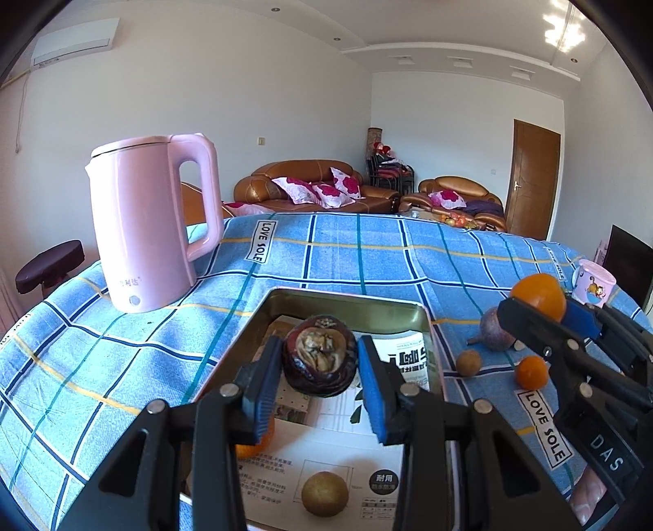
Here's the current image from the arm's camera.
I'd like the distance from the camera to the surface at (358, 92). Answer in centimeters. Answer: That's 337cm.
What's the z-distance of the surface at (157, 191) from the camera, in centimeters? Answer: Estimated at 24cm.
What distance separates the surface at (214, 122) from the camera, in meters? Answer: Maybe 1.89m.
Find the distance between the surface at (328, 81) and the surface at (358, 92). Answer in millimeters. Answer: 862mm or so.
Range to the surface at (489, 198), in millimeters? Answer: Approximately 2912mm.
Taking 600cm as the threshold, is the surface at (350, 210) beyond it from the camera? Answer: No.
